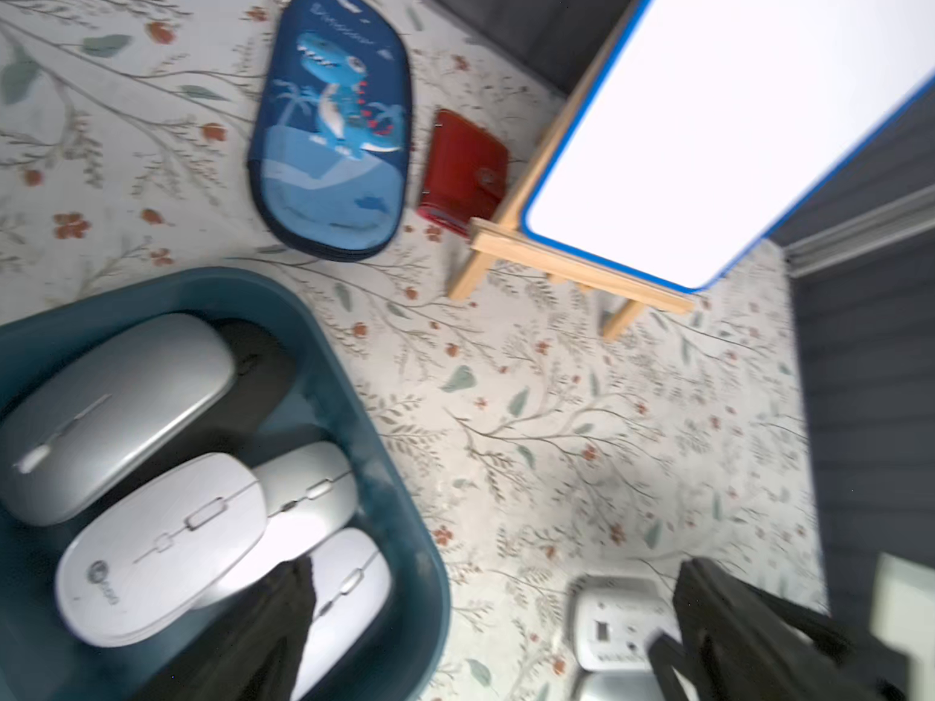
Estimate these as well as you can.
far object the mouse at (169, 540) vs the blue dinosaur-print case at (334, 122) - the blue dinosaur-print case
